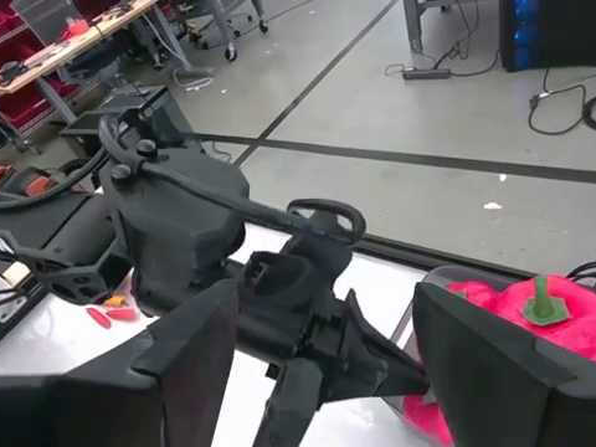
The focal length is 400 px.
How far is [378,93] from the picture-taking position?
8.090 feet

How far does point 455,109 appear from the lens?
82.48 inches

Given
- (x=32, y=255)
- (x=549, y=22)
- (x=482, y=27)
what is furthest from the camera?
(x=482, y=27)

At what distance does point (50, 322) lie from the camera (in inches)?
24.68

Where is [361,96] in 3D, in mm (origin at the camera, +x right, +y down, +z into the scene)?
(394, -788, 2503)

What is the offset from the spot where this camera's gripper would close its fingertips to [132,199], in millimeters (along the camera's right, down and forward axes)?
(-98, -32, 106)

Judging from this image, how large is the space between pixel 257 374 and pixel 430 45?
2.741 m

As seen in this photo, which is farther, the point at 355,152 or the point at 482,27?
the point at 482,27

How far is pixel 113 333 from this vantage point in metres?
0.565

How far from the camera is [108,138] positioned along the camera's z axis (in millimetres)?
232

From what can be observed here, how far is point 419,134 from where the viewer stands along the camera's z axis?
2.052 m

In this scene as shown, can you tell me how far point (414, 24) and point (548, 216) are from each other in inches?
64.11

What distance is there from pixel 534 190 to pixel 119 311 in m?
1.557

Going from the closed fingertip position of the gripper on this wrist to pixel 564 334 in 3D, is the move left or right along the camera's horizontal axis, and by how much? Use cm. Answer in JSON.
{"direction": "right", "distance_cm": 16.4}

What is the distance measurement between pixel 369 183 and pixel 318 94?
1.053m

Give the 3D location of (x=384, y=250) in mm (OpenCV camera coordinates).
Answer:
(106, 33, 501)

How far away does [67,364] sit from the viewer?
1.812 feet

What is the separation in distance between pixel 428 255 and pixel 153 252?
342mm

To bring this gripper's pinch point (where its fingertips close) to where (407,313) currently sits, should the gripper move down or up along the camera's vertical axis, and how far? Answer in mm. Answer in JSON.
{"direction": "down", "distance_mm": 79}

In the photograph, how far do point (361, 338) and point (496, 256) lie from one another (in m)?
1.318

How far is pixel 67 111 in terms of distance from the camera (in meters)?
3.016

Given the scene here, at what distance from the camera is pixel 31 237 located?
0.264 meters

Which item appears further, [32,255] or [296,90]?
[296,90]

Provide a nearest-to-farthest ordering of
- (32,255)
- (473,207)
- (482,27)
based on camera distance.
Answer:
(32,255) → (473,207) → (482,27)

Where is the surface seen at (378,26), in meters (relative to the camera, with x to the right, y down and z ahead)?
(0.628, -1.550, 3.174)

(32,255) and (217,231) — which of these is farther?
(32,255)

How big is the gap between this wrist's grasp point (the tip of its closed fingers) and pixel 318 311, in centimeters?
16.1
